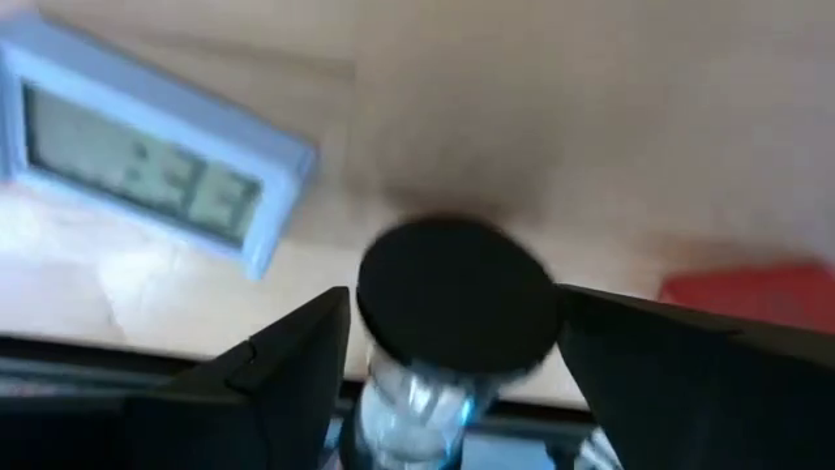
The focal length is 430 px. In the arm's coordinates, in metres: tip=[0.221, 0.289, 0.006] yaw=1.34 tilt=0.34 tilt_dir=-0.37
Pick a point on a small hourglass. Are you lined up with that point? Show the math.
Small hourglass: at (455, 307)
Where the gripper would land: (455, 260)
Offset right in the image: about -0.001 m
Offset up in the image: about 0.014 m, ignoring height (the point only appears below the landing spot because of the viewpoint)
Image right, in the arm's axes = (cos(yaw), sin(yaw)) = (cos(1.34), sin(1.34)) = (0.229, 0.973)
Image up, in the arm's axes = (-sin(yaw), cos(yaw)) = (-0.973, 0.229)
Move = offset right * image right + offset up * image up = -0.001 * (0.229, 0.973) + 0.014 * (-0.973, 0.229) = (-0.014, 0.002) m
Target = tip + move = (0.221, 0.289) + (-0.014, 0.002) = (0.207, 0.291) m
Length of the move = sqrt((-0.014)^2 + 0.002^2) = 0.014 m
Lined up (within 0.02 m)? 0.014 < 0.02, so yes
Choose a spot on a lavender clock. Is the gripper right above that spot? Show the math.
Lavender clock: at (144, 156)
Where the gripper would land: (455, 260)
Offset right in the image: about -0.069 m
Offset up in the image: about 0.039 m
Image right, in the arm's axes = (cos(yaw), sin(yaw)) = (cos(1.34), sin(1.34)) = (0.229, 0.973)
Image up, in the arm's axes = (-sin(yaw), cos(yaw)) = (-0.973, 0.229)
Move = offset right * image right + offset up * image up = -0.069 * (0.229, 0.973) + 0.039 * (-0.973, 0.229) = (-0.054, -0.058) m
Target = tip + move = (0.221, 0.289) + (-0.054, -0.058) = (0.167, 0.231) m
Length of the move = sqrt((-0.054)^2 + (-0.058)^2) = 0.079 m
Lined up (within 0.02 m)? 0.079 >= 0.02, so no
